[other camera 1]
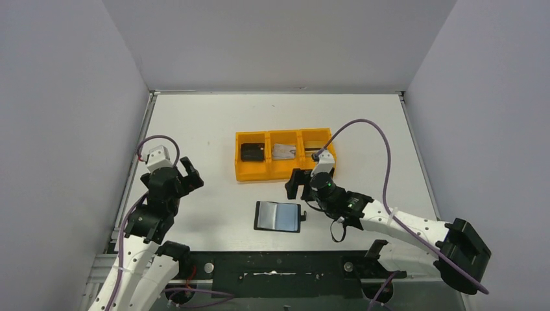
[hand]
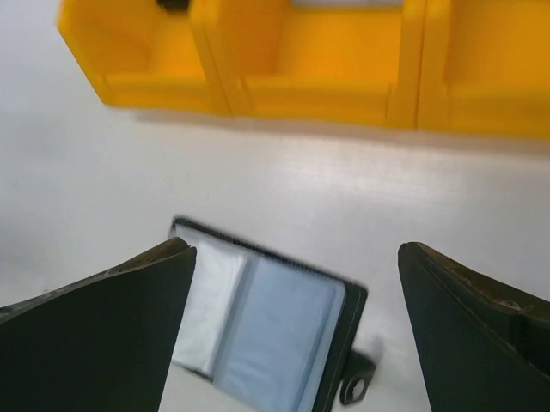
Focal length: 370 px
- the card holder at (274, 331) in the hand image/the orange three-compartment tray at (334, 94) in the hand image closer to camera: The orange three-compartment tray.
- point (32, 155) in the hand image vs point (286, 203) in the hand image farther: Point (32, 155) in the hand image.
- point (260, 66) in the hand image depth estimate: 26.0 cm.
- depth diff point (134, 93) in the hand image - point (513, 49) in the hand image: 6.8 cm.
